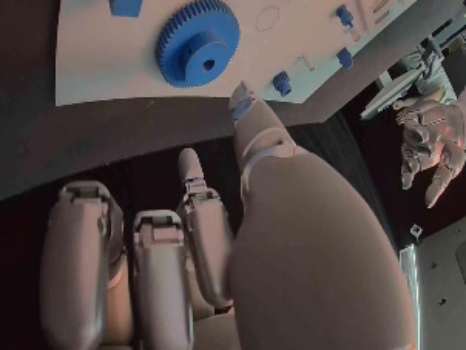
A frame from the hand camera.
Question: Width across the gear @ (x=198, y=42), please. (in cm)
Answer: That'd be about 5.6 cm.

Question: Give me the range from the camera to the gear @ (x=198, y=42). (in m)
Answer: Around 0.112 m.

